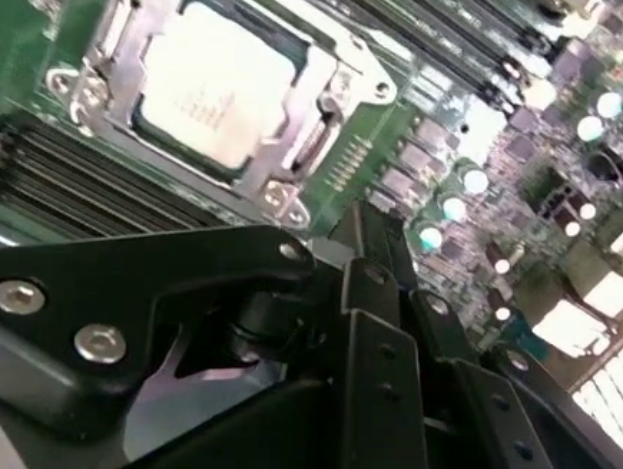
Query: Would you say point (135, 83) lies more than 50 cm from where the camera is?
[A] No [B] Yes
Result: A
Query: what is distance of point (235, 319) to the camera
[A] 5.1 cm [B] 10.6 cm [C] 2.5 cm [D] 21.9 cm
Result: B
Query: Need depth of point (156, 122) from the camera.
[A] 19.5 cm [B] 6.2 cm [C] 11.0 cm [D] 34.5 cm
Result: A
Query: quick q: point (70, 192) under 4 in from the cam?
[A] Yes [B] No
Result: B
